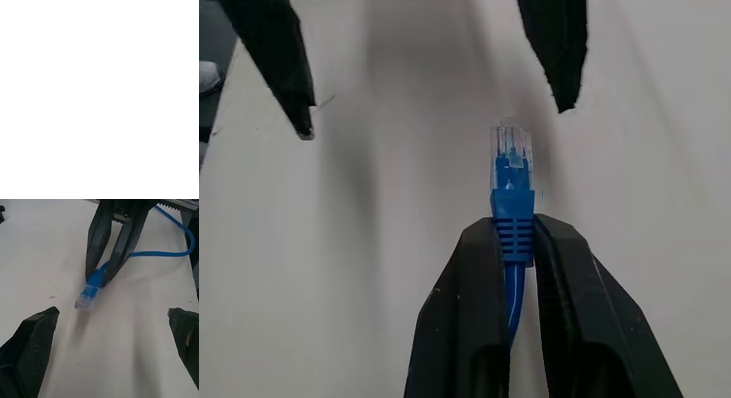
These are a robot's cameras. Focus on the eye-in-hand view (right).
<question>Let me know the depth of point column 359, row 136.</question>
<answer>169 mm</answer>
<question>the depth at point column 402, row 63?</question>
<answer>187 mm</answer>
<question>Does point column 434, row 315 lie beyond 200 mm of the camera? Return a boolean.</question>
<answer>false</answer>
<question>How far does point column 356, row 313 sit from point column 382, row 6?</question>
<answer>156 mm</answer>
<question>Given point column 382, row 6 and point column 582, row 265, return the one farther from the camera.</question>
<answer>point column 382, row 6</answer>
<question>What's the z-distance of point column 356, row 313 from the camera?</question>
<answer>138 mm</answer>
